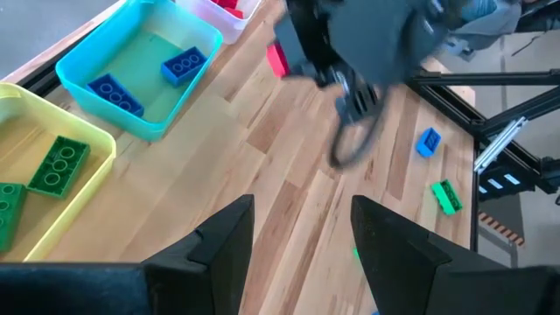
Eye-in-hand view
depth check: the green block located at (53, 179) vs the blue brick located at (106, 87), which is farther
blue brick

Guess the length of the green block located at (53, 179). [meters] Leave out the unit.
0.06

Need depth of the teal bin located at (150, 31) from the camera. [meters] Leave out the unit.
0.43

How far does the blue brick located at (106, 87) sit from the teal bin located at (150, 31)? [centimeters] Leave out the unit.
13

